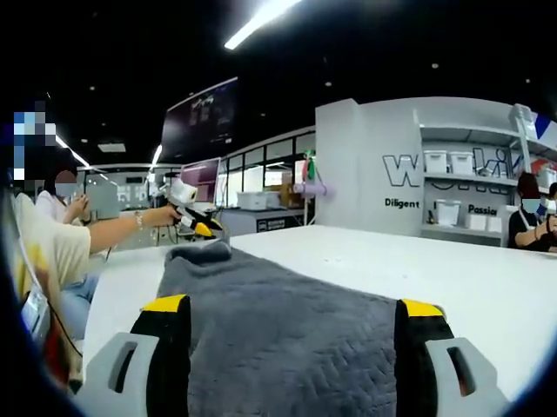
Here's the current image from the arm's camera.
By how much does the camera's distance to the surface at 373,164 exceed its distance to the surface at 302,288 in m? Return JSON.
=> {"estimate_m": 2.10}
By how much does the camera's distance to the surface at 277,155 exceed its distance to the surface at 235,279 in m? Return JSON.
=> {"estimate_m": 4.09}
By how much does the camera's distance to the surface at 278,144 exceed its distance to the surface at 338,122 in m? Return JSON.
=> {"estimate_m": 1.78}
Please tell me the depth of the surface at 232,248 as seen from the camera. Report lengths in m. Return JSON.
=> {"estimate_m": 0.57}
